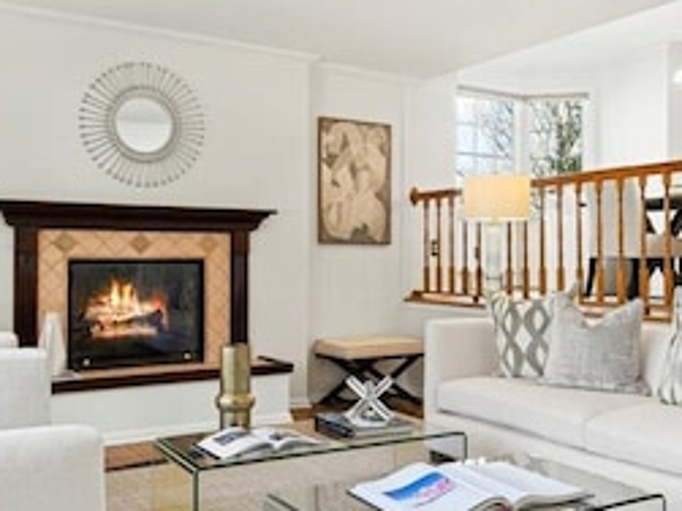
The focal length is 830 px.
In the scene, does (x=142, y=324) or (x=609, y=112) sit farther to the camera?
(x=609, y=112)

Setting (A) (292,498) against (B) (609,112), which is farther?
(B) (609,112)

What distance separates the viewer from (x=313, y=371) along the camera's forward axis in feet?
19.0

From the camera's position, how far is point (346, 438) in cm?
292

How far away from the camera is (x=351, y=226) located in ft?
19.8

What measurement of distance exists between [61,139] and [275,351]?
1927 millimetres

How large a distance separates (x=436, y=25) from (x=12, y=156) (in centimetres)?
257

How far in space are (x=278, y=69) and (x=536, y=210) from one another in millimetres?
2097

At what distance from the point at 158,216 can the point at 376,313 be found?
1.95 m

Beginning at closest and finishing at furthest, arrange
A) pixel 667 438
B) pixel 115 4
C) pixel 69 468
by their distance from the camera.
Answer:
pixel 69 468
pixel 667 438
pixel 115 4

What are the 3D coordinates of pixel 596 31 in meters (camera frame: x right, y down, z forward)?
(2.02, -1.77, 6.42)

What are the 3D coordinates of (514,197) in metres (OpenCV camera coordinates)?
(1.03, -0.35, 4.82)

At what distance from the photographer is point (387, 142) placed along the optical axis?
6207 mm

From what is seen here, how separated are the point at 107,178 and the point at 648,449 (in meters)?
3.39

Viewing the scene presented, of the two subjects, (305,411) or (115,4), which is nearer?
(115,4)

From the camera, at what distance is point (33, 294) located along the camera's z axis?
463 centimetres

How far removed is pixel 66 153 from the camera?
4.82 metres

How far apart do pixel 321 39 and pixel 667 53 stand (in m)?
3.27

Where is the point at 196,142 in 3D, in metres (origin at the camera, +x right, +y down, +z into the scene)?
(-0.91, -0.72, 5.22)

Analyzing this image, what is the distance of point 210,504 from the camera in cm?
346

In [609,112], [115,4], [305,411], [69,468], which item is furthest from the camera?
[609,112]

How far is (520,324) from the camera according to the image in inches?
156

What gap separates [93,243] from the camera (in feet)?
16.0
